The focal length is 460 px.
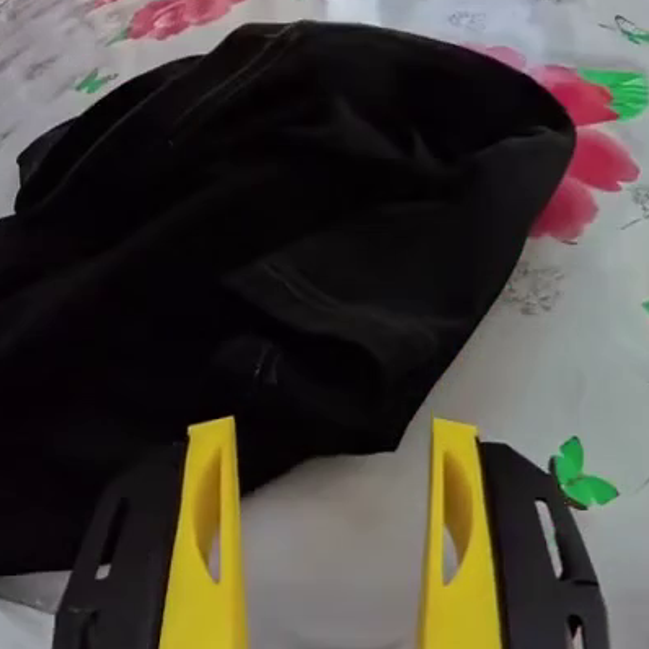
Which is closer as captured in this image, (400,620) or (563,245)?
(400,620)

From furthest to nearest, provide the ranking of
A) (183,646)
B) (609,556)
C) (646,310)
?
(646,310)
(609,556)
(183,646)

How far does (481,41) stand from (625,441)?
0.335m

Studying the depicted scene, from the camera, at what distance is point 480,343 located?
0.786ft

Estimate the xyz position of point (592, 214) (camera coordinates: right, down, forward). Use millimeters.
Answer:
(167, -76, 264)

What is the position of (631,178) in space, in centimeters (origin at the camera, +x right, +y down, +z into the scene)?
(20.6, -10.9, 27.2)

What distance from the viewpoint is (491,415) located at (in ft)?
0.726

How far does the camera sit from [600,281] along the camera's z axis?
244mm

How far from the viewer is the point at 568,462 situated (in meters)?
0.204

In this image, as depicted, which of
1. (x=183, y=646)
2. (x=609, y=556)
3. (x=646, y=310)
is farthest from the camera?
(x=646, y=310)

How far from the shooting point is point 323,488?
0.218 metres

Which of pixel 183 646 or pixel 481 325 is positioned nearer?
pixel 183 646

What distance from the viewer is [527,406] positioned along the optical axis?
220 mm

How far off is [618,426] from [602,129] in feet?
0.717

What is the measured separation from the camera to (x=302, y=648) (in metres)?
0.187

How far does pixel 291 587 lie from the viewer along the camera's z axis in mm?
199

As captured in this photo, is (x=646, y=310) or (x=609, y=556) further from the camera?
(x=646, y=310)

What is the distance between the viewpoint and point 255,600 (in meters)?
0.199

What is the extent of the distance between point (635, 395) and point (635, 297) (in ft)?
0.197

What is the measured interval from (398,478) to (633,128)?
1.016 feet

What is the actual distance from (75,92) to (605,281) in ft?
1.661

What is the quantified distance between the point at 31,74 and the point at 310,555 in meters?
0.631

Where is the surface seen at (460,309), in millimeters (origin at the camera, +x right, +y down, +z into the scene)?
(68, -9, 227)
